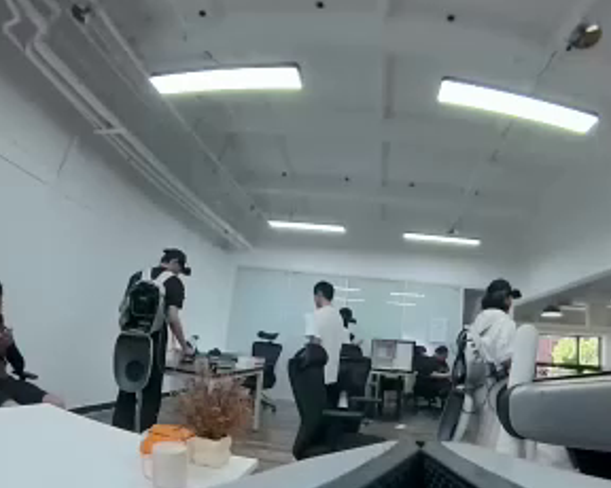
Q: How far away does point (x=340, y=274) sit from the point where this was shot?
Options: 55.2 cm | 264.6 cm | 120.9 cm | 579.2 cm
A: 579.2 cm
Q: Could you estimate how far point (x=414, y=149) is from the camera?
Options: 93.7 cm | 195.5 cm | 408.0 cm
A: 408.0 cm
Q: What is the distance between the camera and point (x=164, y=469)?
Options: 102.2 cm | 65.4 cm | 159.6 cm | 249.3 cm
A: 65.4 cm
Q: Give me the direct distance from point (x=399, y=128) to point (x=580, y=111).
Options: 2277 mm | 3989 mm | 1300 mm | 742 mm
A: 2277 mm
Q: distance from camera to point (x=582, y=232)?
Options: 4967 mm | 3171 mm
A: 3171 mm
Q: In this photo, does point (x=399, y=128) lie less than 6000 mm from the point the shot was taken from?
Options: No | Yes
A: Yes
